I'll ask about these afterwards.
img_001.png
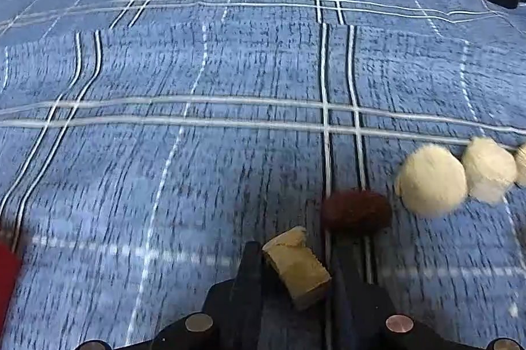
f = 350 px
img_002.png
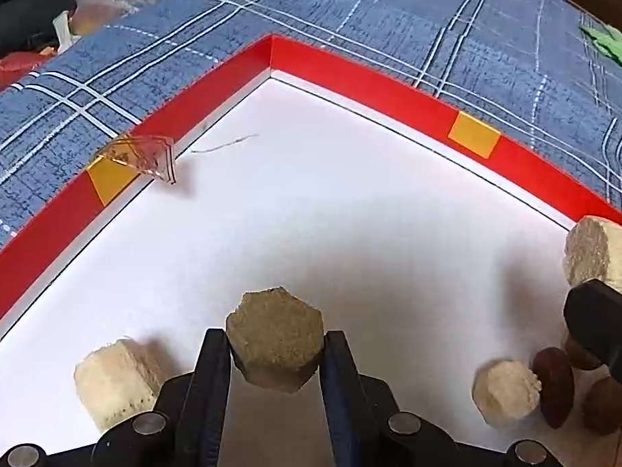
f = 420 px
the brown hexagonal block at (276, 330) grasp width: 2.7 cm
